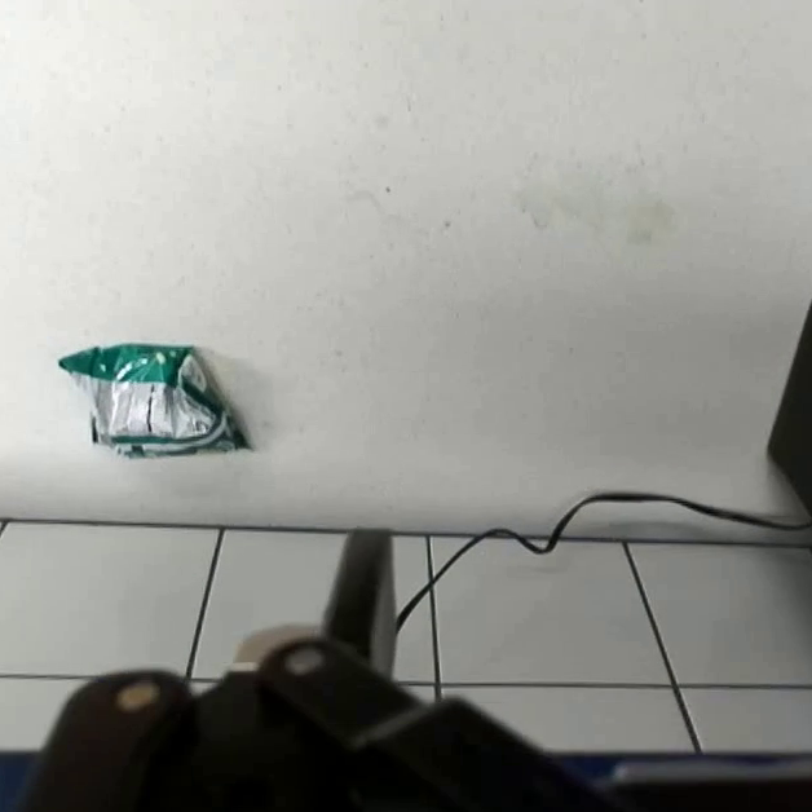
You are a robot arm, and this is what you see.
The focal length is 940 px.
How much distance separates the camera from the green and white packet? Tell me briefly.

The green and white packet sits 79.3 cm from the camera.

